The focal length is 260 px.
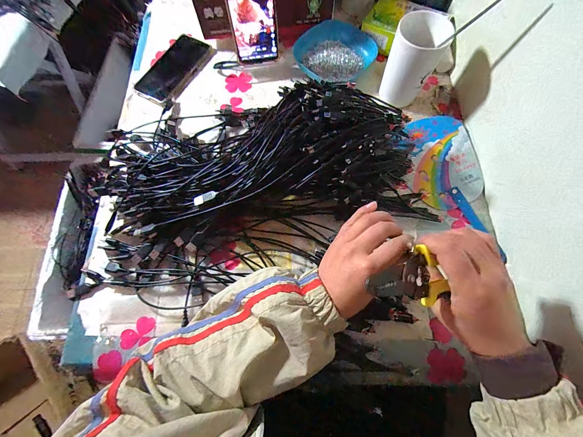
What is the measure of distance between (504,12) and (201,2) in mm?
473

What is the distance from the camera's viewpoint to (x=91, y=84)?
91.2 centimetres

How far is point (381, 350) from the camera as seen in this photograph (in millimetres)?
346

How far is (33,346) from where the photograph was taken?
702 mm

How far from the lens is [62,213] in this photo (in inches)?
29.31

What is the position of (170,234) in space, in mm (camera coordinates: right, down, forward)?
(-173, 23, 376)

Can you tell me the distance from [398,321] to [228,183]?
11.63 inches

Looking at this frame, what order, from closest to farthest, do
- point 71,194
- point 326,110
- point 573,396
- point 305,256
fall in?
point 573,396 → point 326,110 → point 305,256 → point 71,194

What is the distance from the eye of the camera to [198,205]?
1.203ft

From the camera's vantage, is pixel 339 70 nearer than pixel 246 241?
No

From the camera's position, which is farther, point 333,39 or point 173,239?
point 333,39

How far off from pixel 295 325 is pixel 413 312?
0.609 ft

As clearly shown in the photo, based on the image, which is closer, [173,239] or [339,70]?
[173,239]

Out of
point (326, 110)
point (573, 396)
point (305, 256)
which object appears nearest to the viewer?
point (573, 396)

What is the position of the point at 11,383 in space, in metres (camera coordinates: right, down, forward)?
(-0.800, 0.472, 0.750)

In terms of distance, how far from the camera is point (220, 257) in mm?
391

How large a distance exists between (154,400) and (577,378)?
0.45 meters

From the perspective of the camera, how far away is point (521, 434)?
0.23 metres

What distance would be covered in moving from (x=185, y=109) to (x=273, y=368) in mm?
454

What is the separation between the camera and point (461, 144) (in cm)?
44.0

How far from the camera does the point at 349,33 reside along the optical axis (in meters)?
0.51

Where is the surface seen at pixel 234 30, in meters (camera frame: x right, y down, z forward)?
(-0.095, -0.315, 0.440)

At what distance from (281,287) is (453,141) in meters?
0.38
